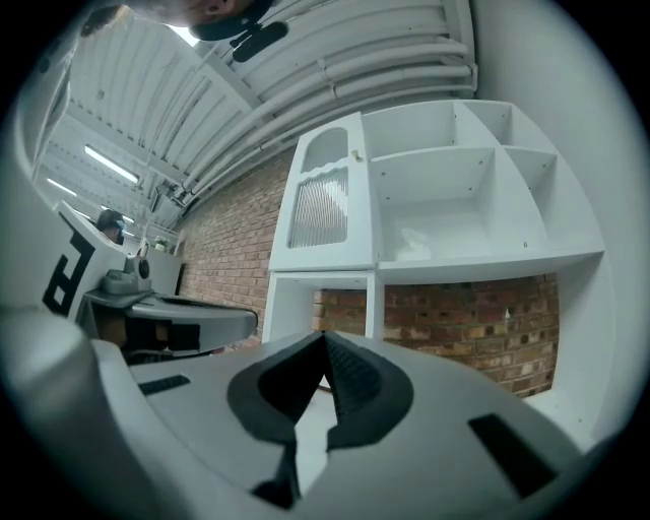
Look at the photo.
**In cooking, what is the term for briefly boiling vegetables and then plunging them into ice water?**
Blanching

**For this image, determine the depth of the cabinet door at (323, 208). Answer in cm.**
Somewhere near 41.2 cm.

**Could you tell me how far apart the tiny knob at (355, 154) and the spot at (190, 173) really are? Answer in cm.**
Approximately 297.7 cm.

**Depth to the tiny knob at (355, 154), please. Answer in cm.**
38.1 cm or so.

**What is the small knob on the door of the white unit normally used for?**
It is normally gripped to pull the door open or push it closed.

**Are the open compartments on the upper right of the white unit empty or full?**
Empty

**So how far away from us is the spot at (312, 298) in this picture? Answer in cm.**
About 57.6 cm.

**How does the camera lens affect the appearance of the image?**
The wide-angle fisheye lens bends straight lines and leaves the corners of the image black.

